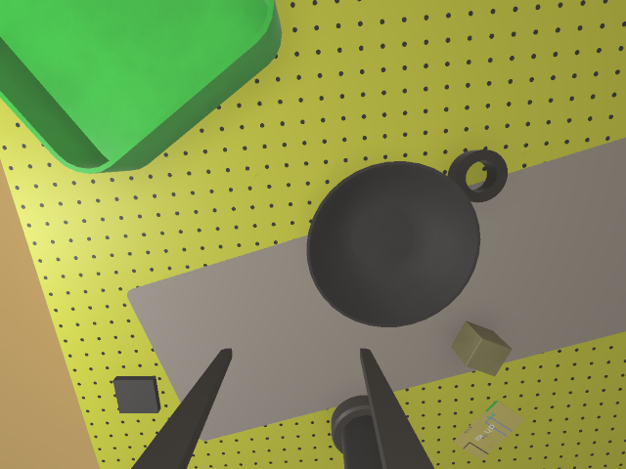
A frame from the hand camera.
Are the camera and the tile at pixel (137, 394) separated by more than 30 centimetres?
yes
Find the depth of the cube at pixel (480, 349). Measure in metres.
0.345 metres
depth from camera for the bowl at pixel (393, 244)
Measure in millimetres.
351 millimetres
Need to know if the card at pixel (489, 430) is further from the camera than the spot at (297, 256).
yes
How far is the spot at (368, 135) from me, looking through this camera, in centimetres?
32.6 centimetres
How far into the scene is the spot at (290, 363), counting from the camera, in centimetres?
39.5 centimetres
